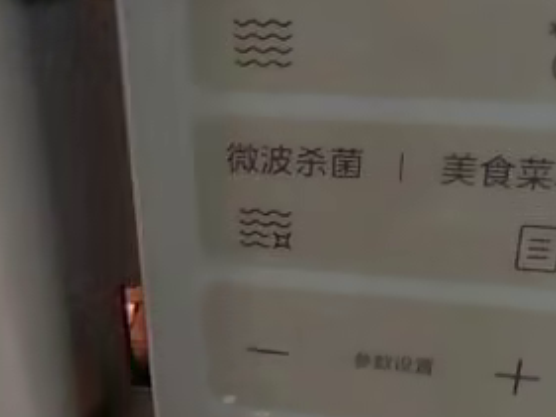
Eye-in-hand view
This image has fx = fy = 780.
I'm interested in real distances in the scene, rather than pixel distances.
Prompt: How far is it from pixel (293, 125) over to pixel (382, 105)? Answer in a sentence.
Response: The distance separating pixel (293, 125) and pixel (382, 105) is roughly 12mm.

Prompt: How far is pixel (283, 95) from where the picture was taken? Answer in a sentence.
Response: From the lens, pixel (283, 95) is about 110mm away.

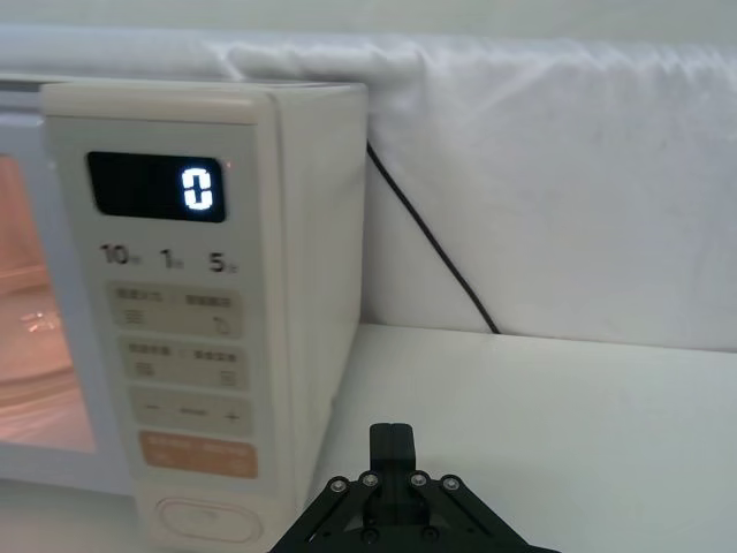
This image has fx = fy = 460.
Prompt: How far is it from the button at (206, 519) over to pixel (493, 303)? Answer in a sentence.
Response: The distance separating the button at (206, 519) and pixel (493, 303) is roughly 358mm.

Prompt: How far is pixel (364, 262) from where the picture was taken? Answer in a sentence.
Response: From the lens, pixel (364, 262) is about 498mm away.

